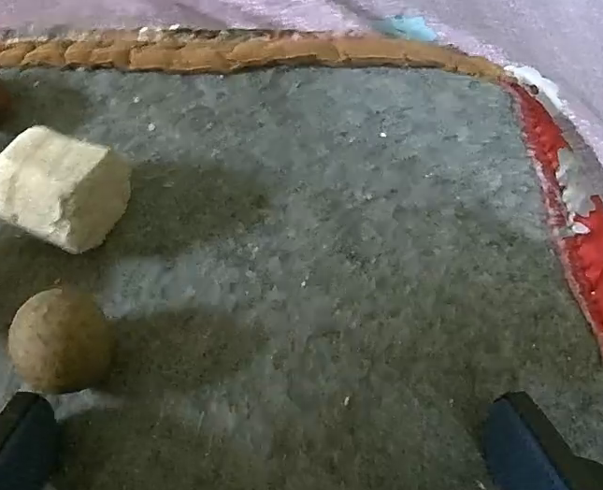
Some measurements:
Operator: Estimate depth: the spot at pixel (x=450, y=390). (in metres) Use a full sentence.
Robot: The camera is separated from the spot at pixel (x=450, y=390) by 0.120 meters.
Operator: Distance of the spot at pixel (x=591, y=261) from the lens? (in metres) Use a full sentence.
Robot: The estimated depth of the spot at pixel (x=591, y=261) from the camera is 0.137 meters.
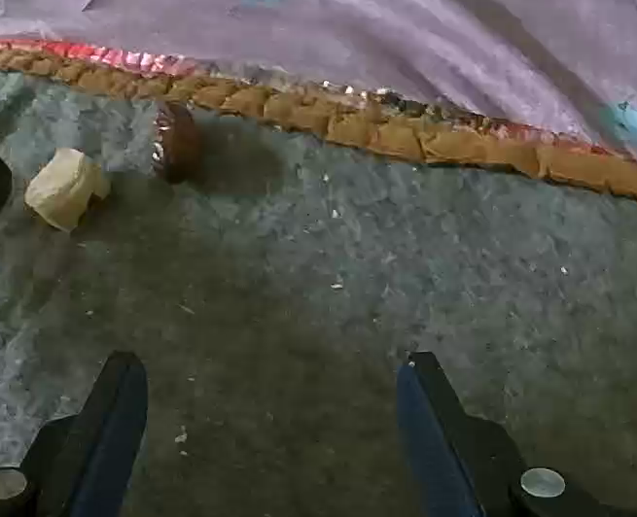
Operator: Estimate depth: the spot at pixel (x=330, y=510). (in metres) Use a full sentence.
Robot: The camera is separated from the spot at pixel (x=330, y=510) by 0.132 meters.
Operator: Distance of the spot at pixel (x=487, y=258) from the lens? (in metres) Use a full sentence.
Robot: The estimated depth of the spot at pixel (x=487, y=258) from the camera is 0.159 meters.
